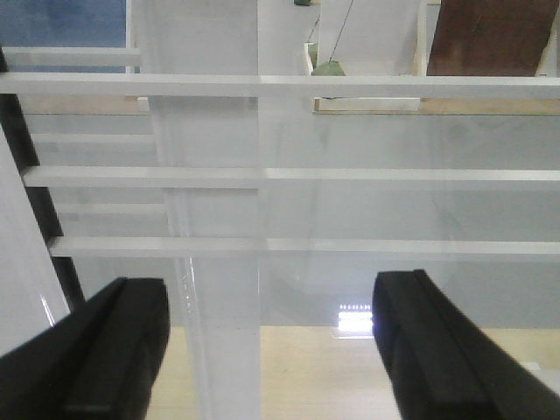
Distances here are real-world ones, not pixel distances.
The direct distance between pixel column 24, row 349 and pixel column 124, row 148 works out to 286 mm.
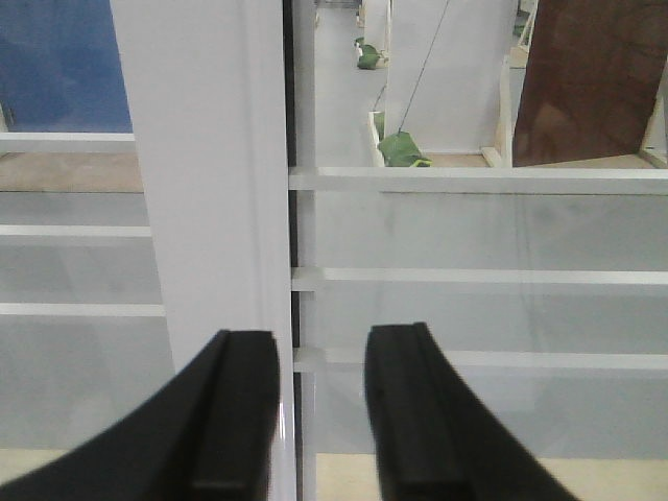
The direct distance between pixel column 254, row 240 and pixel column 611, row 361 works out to 246 mm.
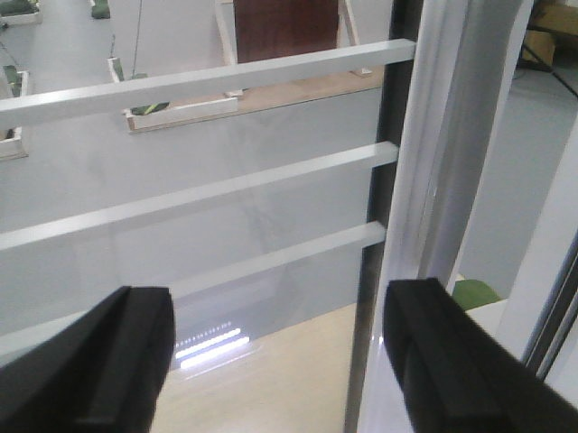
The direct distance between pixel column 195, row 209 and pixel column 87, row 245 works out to 63 mm.
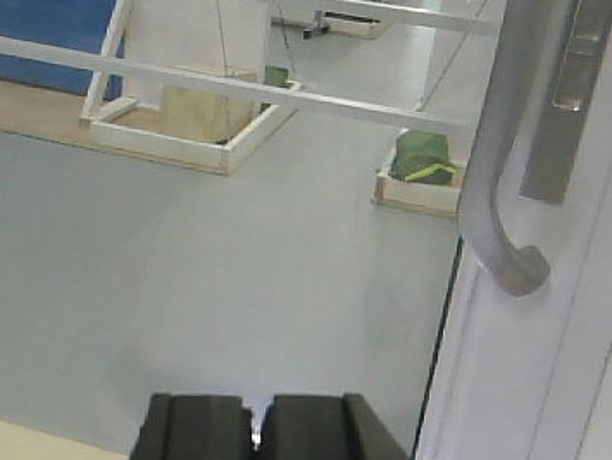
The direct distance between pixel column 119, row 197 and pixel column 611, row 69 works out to 350 mm.
